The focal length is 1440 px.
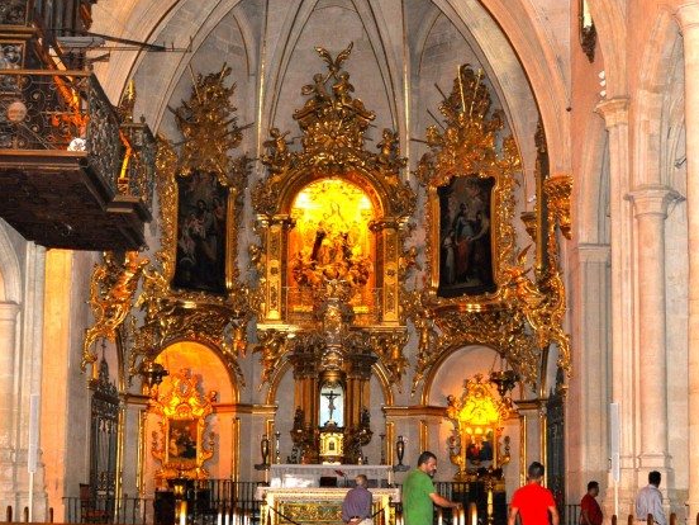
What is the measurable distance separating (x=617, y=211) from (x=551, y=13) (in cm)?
575

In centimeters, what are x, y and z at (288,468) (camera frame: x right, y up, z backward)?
(-112, -376, -2622)

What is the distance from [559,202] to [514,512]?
11108 mm

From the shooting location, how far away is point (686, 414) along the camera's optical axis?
20772mm

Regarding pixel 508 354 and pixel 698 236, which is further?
pixel 508 354

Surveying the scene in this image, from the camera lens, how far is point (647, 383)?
19672 mm

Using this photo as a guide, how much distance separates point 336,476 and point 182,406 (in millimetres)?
5904

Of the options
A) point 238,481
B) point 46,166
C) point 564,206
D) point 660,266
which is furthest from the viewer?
point 238,481

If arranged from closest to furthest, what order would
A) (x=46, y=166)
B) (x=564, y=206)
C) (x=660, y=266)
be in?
(x=46, y=166) → (x=660, y=266) → (x=564, y=206)

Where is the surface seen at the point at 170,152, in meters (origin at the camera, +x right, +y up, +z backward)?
(-3.89, 2.38, -31.14)

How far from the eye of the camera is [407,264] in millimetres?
31992

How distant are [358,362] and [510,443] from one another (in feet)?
12.1

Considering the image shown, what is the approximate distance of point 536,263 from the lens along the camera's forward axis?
28.6m

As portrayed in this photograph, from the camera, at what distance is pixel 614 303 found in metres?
20.9

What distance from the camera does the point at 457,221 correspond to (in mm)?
31634

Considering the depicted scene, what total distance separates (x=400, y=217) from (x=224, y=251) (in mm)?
4011

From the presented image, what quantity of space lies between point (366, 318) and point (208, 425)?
4.19m

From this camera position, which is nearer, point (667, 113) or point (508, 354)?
point (667, 113)

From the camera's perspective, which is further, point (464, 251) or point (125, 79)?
point (464, 251)

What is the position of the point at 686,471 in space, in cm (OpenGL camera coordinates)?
(483, -298, -2057)

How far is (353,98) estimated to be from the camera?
33.0 m

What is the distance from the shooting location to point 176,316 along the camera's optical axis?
30441 millimetres

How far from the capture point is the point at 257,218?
32.5 meters
